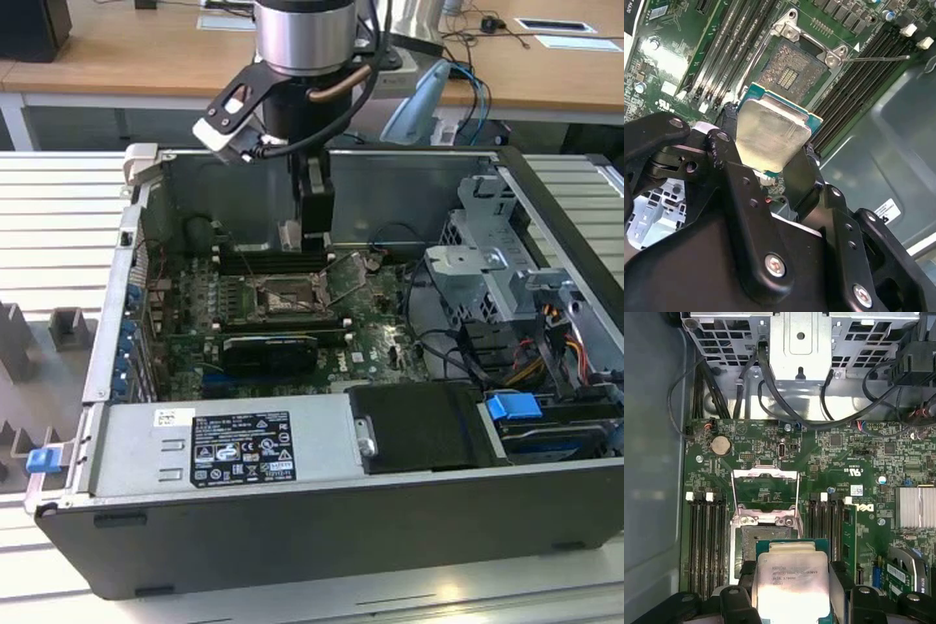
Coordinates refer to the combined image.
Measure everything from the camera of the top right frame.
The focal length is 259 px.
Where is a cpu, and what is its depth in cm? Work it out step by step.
Position in the image: (772, 134)
Edges: (737, 116), (799, 150)
Size in the image = sqrt((799 - 737)^2 + (150 - 116)^2) = 71 px
True size ≈ 4.1 cm
Distance from the camera = focal length * true size / size in the image = 259 * 4.1 / 71 = 15.0 cm
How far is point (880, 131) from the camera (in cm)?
23.9
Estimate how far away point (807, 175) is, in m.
0.134
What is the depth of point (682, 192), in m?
0.352
